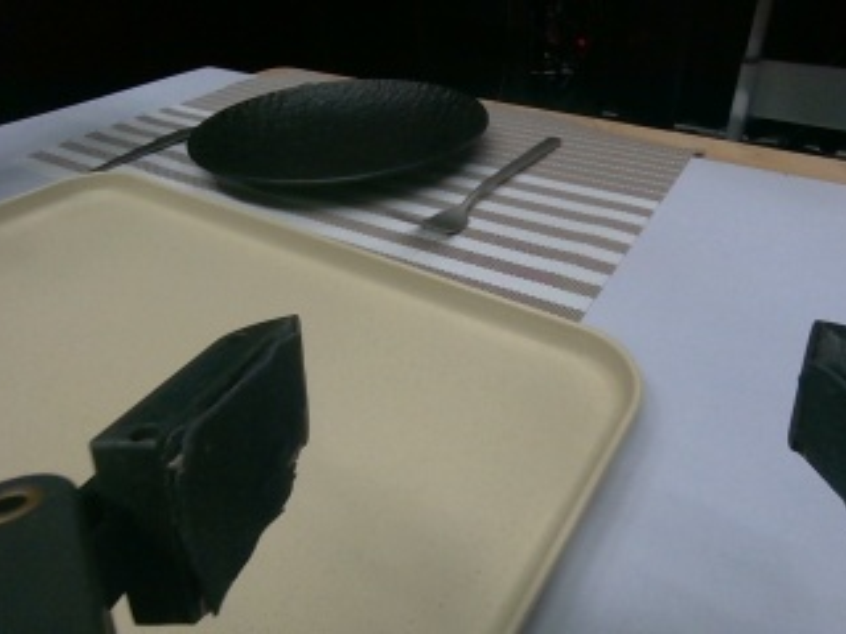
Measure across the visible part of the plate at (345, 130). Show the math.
Physical size ≈ 20.5 cm
Opposite edges: (188, 145), (488, 118)
Apparent size = √((488 - 188)² + (145 - 118)²) = 301 px
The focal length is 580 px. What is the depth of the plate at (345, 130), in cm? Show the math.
Depth = focal length × physical size / apparent size = 580 × 20.5 / 301 = 39.5 cm
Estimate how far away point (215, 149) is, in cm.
39.0
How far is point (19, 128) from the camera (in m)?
0.477
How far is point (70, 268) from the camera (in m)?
0.297
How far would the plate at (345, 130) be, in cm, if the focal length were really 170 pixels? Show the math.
Depth = focal length × physical size / apparent size = 170 × 20.5 / 301 = 11.6 cm
